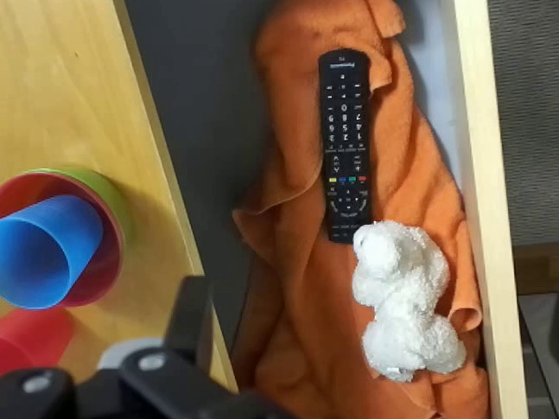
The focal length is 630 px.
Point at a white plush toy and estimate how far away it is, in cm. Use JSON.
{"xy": [404, 299], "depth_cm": 66.0}
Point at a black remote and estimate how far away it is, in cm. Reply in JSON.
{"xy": [345, 144], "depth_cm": 67.8}
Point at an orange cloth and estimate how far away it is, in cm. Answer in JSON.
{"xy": [299, 299], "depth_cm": 76.0}
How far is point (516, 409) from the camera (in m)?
0.602
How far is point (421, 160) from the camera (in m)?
0.695
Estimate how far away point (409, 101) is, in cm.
66.9
